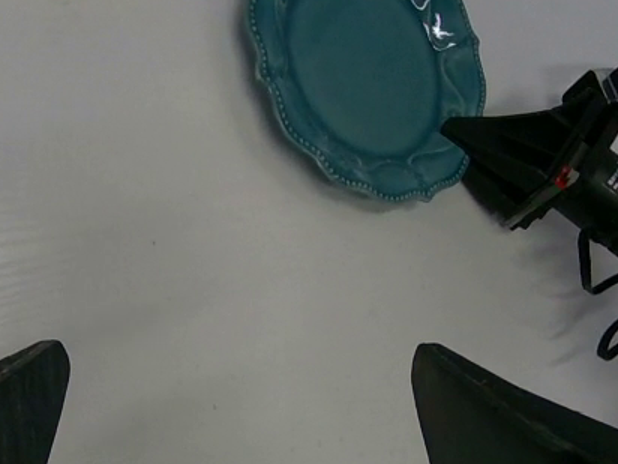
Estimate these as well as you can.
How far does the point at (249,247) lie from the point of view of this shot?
The point at (249,247) has a depth from the camera of 0.351 meters.
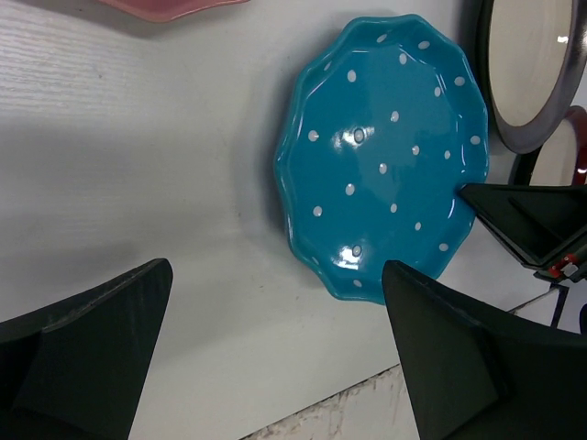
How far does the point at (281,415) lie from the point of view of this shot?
The point at (281,415) has a depth from the camera of 0.284 meters.
